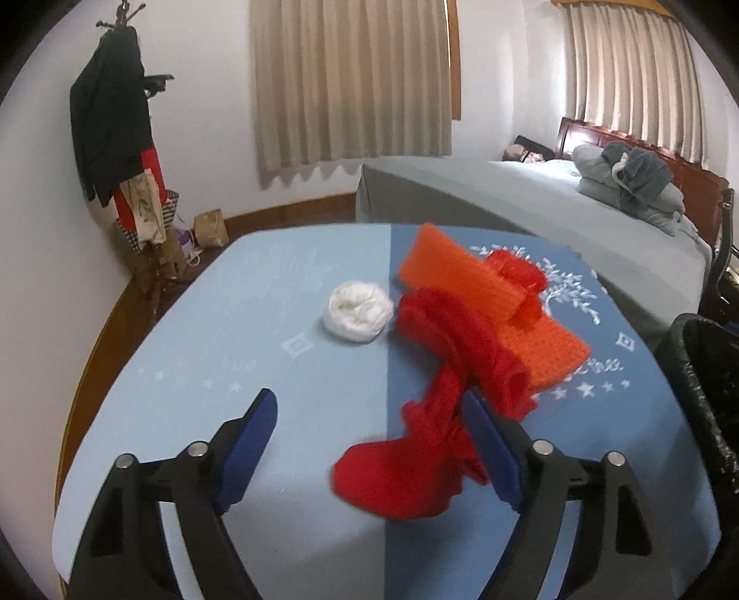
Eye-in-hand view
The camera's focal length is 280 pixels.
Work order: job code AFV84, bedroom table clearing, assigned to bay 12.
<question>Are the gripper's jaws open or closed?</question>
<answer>Open, with a gap between them</answer>
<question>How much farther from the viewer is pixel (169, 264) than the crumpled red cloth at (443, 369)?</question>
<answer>Approximately 1092 mm</answer>
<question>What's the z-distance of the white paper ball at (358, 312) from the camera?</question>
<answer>Approximately 225 mm</answer>
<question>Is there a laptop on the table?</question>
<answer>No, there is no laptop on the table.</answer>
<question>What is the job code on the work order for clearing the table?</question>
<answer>The job code on the work order is AFV84.</answer>
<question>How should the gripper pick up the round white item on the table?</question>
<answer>Close the jaws gently around its sides so that it isn't squashed, then lift it straight up.</answer>
